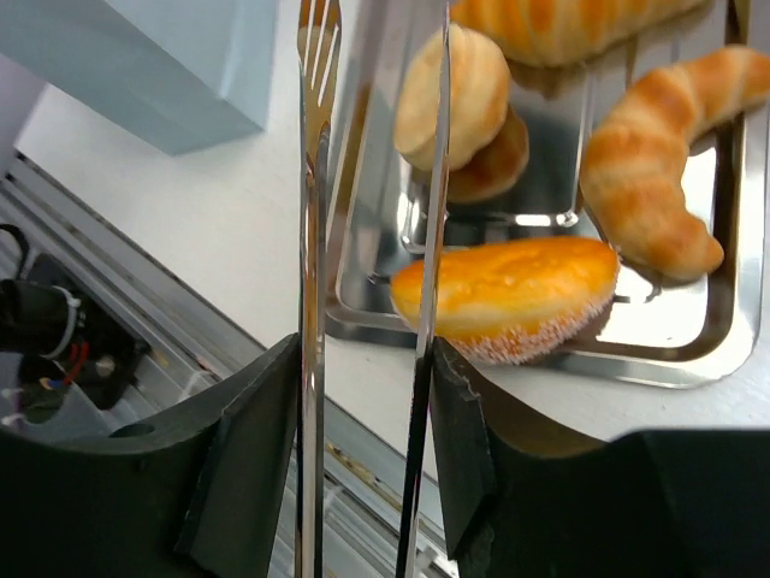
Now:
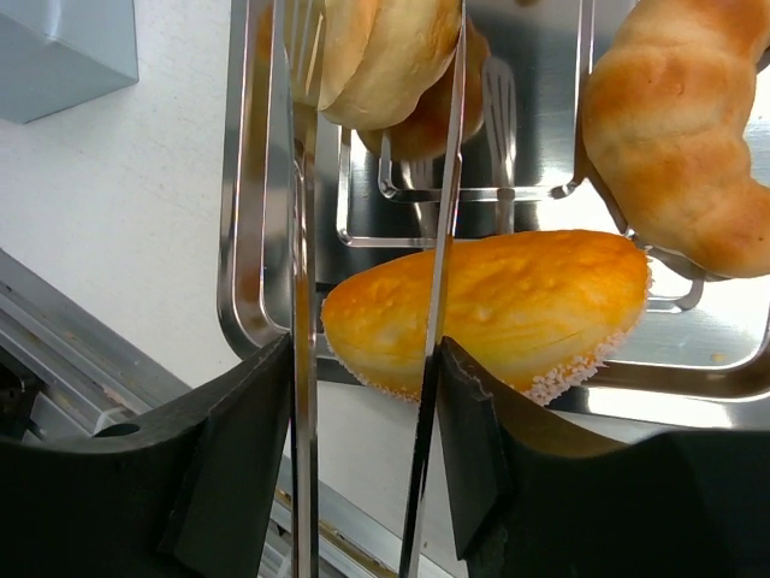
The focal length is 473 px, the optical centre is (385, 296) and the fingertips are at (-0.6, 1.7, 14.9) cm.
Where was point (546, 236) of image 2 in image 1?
[553, 239]
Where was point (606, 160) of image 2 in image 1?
[592, 195]
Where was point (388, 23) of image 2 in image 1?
[461, 106]
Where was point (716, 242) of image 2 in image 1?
[660, 248]
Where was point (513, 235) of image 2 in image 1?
[531, 238]
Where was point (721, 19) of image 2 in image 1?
[663, 112]
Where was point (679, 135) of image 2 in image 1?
[636, 178]
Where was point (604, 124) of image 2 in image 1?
[590, 171]
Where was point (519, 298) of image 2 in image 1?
[532, 271]
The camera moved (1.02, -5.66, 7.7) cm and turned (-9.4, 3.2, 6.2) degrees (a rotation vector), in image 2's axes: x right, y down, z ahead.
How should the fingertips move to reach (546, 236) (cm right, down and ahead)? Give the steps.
Same point in image 1: (553, 239)
Lens distortion: small
Without the rotation = (553, 239) rotated by (9.4, -3.2, -6.2) degrees = (518, 143)
Disparity in y = 143 − 236 = -93 px
Pixels from centre = 143 − 296 = -153 px
Depth = (focal length × move down − pixels from centre × move ahead) / disparity = (473 × (-5.66) − (-153) × 7.7) / (-93) = (-2677.18 − (-1178.1)) / (-93) = -1499.08 / (-93) = 16.1 cm
Right of the camera = (x − centre x) × depth / focal length = (546 − 385) × 16.1 / 473 = 5.5 cm
Down from the camera = (y − centre y) × depth / focal length = (236 − 296) × 16.1 / 473 = -2.0 cm
From the fingertips = (right, down, depth) − fingertips = (5.5, -2.0, 16.1) − (-0.6, 1.7, 14.9) = (6.1, -3.7, 1.2) cm
Is that point where the fingertips would close? no
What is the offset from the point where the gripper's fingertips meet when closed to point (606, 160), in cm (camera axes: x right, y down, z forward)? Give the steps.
Same point in image 1: (592, 195)
Lens distortion: small
Without the rotation = (592, 195) rotated by (9.4, -3.2, -6.2) degrees = (555, 92)
Disparity in y = 92 − 160 = -68 px
Pixels from centre = 92 − 296 = -204 px
Depth = (focal length × move down − pixels from centre × move ahead) / disparity = (473 × (-5.66) − (-204) × 7.7) / (-68) = (-2677.18 − (-1570.8)) / (-68) = -1106.38 / (-68) = 16.3 cm
Right of the camera = (x − centre x) × depth / focal length = (606 − 385) × 16.3 / 473 = 7.6 cm
Down from the camera = (y − centre y) × depth / focal length = (160 − 296) × 16.3 / 473 = -4.7 cm
From the fingertips = (right, down, depth) − fingertips = (7.6, -4.7, 16.3) − (-0.6, 1.7, 14.9) = (8.2, -6.4, 1.4) cm
Is that point where the fingertips would close? no
